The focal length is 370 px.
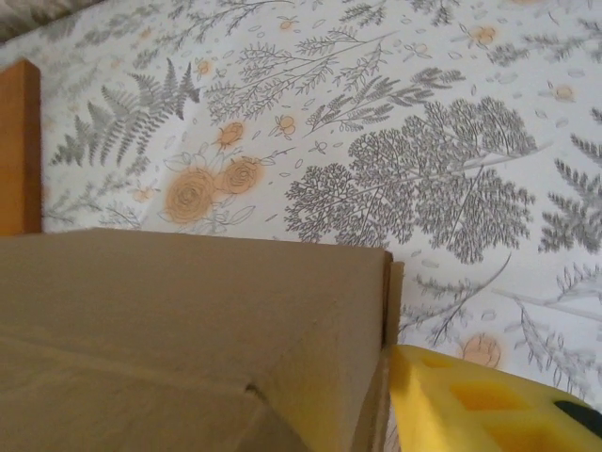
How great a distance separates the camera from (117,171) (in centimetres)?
30.5

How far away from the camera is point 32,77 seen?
0.375 metres

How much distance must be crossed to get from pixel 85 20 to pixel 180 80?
18.4 centimetres

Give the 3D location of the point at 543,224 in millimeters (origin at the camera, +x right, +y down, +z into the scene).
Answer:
(129, -1, 196)

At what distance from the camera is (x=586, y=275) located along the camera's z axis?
0.182 m

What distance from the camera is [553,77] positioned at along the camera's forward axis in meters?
0.221

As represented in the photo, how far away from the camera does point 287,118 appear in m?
0.270

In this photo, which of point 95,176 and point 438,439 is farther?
point 95,176

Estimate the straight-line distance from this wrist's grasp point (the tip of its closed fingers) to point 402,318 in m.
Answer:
0.121

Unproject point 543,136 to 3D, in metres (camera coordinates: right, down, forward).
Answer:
(0.139, -0.052, 0.211)

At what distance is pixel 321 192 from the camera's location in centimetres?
24.2

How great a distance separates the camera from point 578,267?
0.604 feet

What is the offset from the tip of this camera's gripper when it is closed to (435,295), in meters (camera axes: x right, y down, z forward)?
(0.071, 0.002, 0.106)

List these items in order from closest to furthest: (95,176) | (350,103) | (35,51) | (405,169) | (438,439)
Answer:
(438,439), (405,169), (350,103), (95,176), (35,51)

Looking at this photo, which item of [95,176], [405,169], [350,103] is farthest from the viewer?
[95,176]

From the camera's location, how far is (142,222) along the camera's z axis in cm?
27.8

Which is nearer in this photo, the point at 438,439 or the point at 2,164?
the point at 438,439

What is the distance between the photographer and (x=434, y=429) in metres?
0.065

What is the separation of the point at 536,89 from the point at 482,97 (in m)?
0.031

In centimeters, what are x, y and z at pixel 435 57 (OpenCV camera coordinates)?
(9.0, -11.5, 25.1)

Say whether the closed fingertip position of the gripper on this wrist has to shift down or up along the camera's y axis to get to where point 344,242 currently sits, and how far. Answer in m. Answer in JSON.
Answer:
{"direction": "up", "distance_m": 0.025}

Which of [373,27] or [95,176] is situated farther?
[95,176]

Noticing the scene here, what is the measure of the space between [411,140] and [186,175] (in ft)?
0.544

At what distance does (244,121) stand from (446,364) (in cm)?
24.4

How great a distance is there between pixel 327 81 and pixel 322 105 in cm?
2.2

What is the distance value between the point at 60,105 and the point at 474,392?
426mm

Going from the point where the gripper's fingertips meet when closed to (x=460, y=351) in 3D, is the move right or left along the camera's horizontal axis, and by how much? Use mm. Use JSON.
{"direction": "right", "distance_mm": 79}
